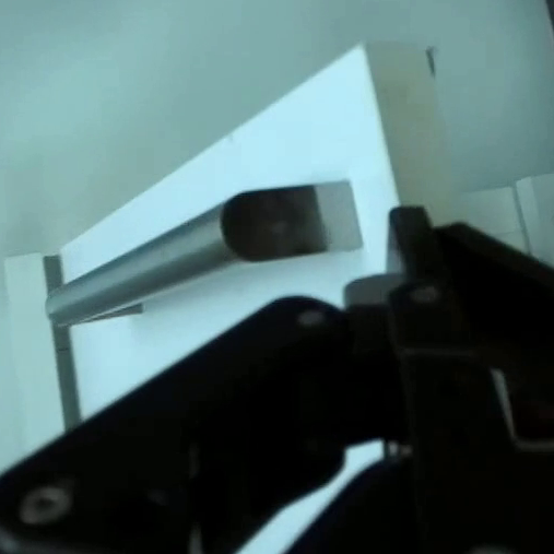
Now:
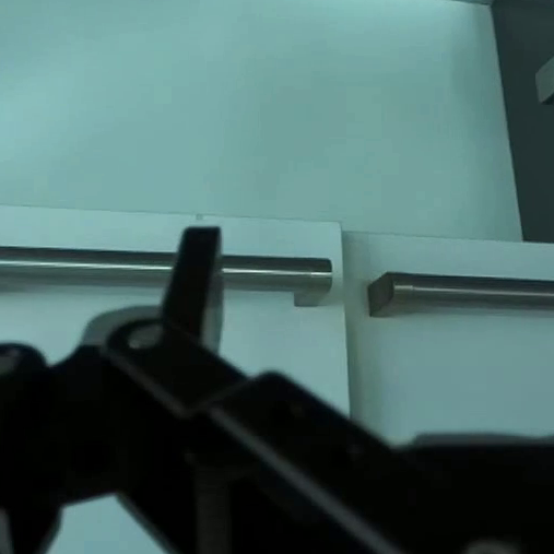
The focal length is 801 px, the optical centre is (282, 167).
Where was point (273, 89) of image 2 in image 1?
[340, 2]
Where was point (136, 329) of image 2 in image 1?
on the gripper
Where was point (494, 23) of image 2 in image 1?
out of view
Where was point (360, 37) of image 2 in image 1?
out of view
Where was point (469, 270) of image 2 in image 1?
out of view
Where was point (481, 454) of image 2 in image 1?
on the gripper
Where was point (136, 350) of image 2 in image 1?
on the gripper
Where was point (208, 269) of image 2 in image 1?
on the gripper
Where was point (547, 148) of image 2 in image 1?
out of view
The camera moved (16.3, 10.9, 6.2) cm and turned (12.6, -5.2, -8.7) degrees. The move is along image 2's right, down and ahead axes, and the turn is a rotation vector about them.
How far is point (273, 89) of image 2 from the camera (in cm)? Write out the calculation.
Same point in image 1: (340, 2)
Lens distortion: small
Without the rotation = (340, 2) rotated by (-12.6, 5.2, 8.7) degrees = (423, 195)
Shift in x = 423 - 273 = 150 px
Pixels from centre = 423 - 282 = 141 px
Depth = (focal length * move right - pixels from centre * move ahead) / shift = (801 * 16.3 - 141 * 6.2) / 150 = (13056.3 - 874.2) / 150 = 12182.1 / 150 = 81.2 cm
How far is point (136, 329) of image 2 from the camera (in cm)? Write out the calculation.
Same point in image 1: it moves with the camera, so can't triangulate
Estimated depth: about 11.5 cm
